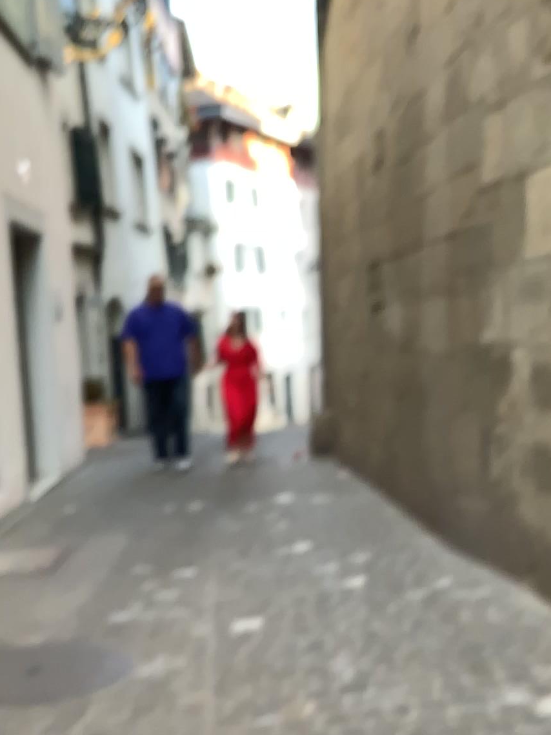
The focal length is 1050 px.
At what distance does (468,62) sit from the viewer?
192 inches

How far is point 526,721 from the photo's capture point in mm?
2937

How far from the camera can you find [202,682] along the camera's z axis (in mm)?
3572

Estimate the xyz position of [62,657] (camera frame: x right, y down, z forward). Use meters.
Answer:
(-0.80, 1.09, 3.91)

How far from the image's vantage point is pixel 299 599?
14.8 ft

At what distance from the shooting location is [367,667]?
3.54m

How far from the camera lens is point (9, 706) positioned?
3423 millimetres

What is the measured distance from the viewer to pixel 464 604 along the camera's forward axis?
415 cm

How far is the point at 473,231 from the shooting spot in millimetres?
4822

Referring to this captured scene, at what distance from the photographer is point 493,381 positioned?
4584 mm

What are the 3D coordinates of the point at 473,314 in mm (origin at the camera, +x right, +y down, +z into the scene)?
(917, -245, 4810)
